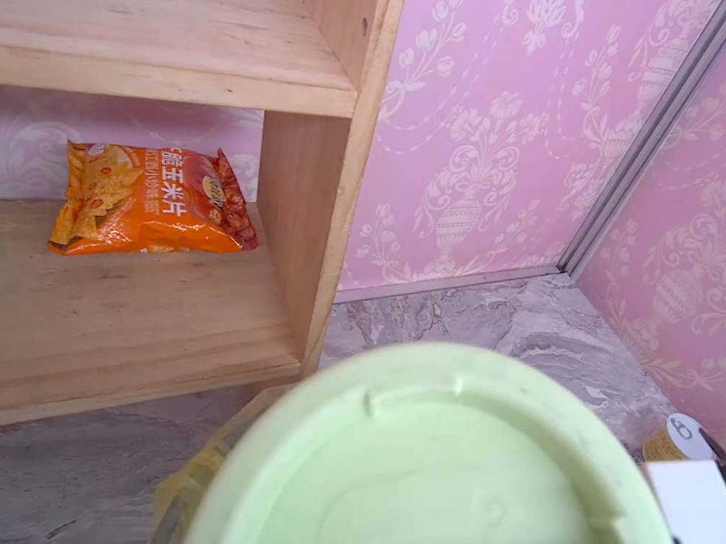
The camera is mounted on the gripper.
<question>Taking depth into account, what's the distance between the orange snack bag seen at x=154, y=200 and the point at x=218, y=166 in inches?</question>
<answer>4.0 in</answer>
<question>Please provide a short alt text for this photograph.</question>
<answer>A packaged snack lies in a wooden shelf unit beside patterned wallpaper, with a round object in the foreground.</answer>
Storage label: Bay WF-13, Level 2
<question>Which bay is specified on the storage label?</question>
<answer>The storage label specifies Bay WF-13.</answer>
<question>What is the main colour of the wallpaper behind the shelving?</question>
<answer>The wallpaper is mainly pink.</answer>
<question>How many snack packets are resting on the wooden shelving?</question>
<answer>One snack packet</answer>
